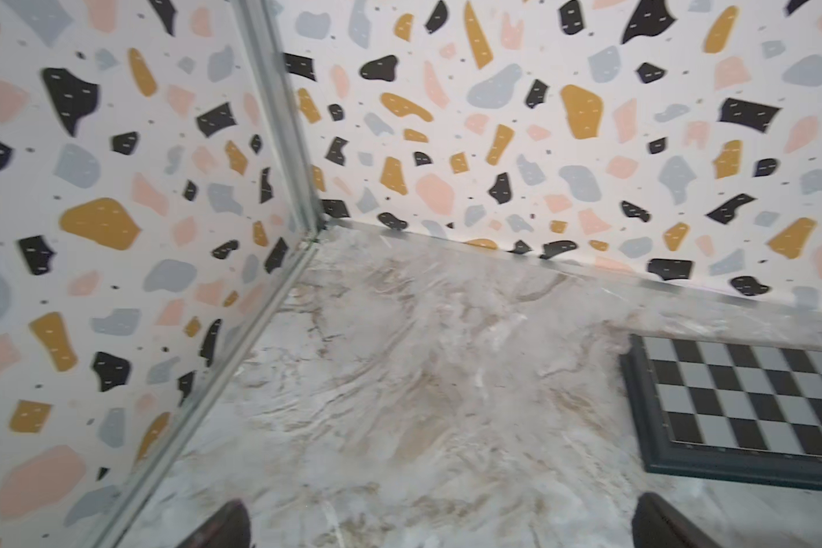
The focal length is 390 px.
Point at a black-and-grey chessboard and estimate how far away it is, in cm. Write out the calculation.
Pixel: (742, 412)
Edges: (787, 485), (802, 348)
Apparent size = √((802 − 787)² + (485 − 348)²) = 138 px
Physical size ≈ 13.2 cm
Depth = focal length × physical size ÷ apparent size = 390 × 13.2 ÷ 138 = 37.3 cm
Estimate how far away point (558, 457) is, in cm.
36.6
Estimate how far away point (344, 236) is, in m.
0.562
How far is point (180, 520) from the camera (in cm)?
33.0
